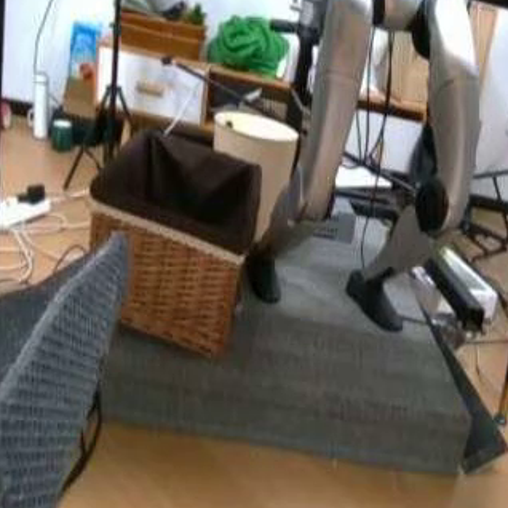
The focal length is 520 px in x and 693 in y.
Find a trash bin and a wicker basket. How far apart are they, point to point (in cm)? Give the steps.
Trash bin: pixel (189, 237), depth ≈ 100.5 cm
Wicker basket: pixel (184, 280), depth ≈ 103.5 cm
Difference across the image ≈ 6.6 cm
Depth difference = 103.5 - 100.5 = 3.0 cm
Total distance = √(difference across the image² + depth difference²) = √(6.6² + 3.0²) = 7.2 cm
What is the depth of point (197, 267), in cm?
102.6
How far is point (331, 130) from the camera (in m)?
1.079
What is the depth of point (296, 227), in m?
1.177
